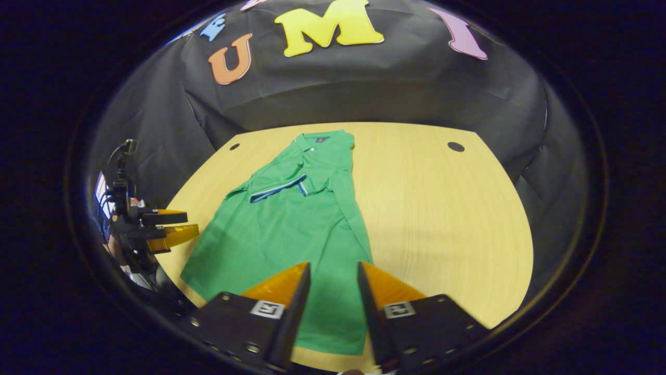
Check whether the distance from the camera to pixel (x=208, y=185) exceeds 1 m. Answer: no
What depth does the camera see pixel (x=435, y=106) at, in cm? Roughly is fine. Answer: approx. 41 cm
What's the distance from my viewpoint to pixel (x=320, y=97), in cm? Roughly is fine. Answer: approx. 51 cm
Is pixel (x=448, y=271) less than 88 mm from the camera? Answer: no
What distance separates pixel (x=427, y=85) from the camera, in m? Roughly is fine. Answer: approx. 0.36 m
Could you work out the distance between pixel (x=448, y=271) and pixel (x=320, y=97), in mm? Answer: approx. 659 mm
